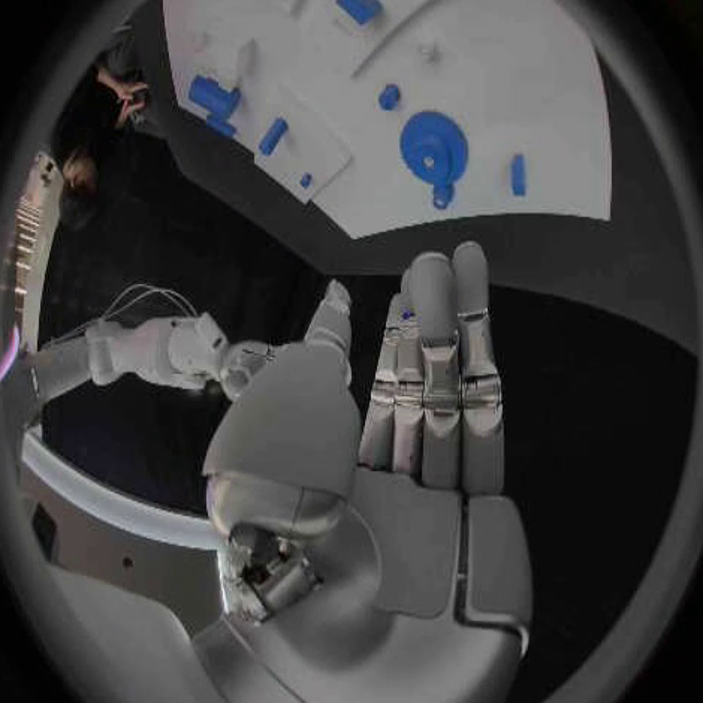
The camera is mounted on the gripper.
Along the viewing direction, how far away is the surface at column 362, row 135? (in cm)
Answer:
16.2 cm
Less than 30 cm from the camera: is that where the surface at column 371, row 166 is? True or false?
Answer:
true
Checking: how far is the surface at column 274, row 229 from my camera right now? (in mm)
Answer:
567 mm
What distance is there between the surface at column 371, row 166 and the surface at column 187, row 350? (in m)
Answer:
0.367 m
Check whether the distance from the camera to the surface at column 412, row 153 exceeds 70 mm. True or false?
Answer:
true
